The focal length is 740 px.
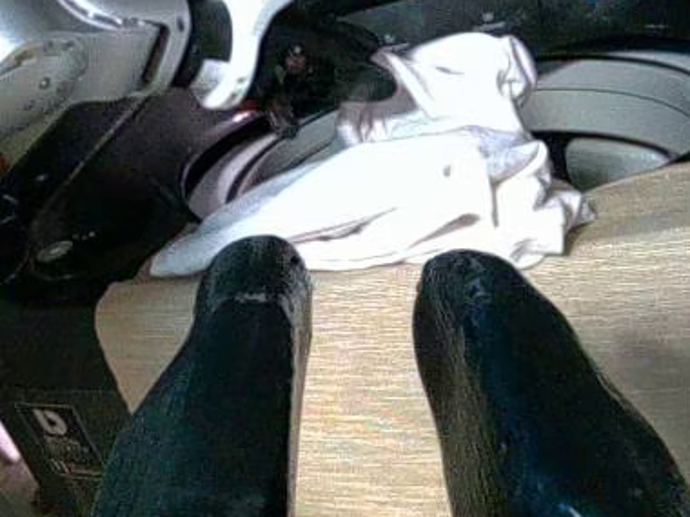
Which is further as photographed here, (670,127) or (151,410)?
(670,127)

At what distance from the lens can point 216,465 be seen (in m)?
0.060

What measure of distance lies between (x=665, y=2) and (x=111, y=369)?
0.478 m

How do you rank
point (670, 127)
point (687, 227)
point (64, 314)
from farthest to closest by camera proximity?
point (670, 127)
point (64, 314)
point (687, 227)

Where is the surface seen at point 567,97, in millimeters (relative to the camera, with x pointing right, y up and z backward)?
(204, 150, -677)

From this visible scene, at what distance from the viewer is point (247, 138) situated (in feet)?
2.231

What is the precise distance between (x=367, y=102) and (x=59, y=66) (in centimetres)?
17.8

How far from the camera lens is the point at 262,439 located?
0.064 m

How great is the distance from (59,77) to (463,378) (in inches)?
10.06

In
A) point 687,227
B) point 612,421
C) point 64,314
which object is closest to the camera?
point 612,421

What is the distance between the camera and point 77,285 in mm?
411

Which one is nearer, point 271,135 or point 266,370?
point 266,370

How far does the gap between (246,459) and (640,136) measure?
0.661 meters

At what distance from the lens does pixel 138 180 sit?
553mm

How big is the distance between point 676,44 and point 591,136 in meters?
0.143

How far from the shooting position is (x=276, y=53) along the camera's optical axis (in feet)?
1.151

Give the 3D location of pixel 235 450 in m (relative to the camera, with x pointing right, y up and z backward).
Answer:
(-0.009, -0.016, -0.062)

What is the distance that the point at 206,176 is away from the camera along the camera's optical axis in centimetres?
64.8

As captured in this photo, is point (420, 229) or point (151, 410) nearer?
point (151, 410)

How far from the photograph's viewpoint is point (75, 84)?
29.5 centimetres

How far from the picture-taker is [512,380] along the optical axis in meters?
0.070

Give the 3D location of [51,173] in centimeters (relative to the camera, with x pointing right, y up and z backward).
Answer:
(-21.9, 6.3, -52.7)
